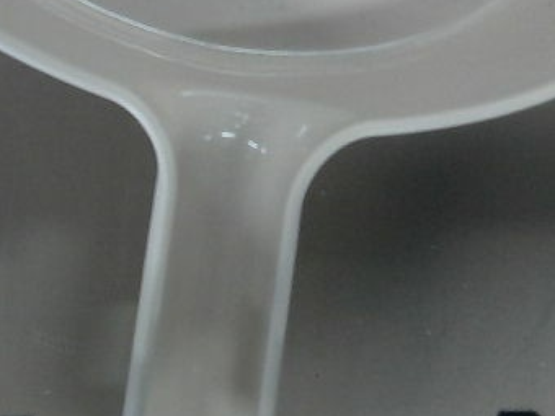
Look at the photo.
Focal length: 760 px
Q: Camera-wise, the point at x=182, y=234 or the point at x=400, y=345, which is closer? Tell me briefly.
A: The point at x=182, y=234, by the look of it.
Q: Check whether the point at x=315, y=403 lies at a greater depth than the point at x=56, y=0. (yes/no)
A: Yes.
Q: Give me the depth of the point at x=7, y=103. [centimetres] No need to be exact. Tell me briefly.
A: It's 21 centimetres away.
Q: How far off is the point at x=196, y=20 from whoever took this picture, in centimetres? No need to be exact. Tell me briefly.
A: About 21 centimetres.
Q: how far away is the point at x=346, y=84 from the camera in this shot
[centimetres] No need to be exact. Tell me briefly.
A: Depth: 20 centimetres.
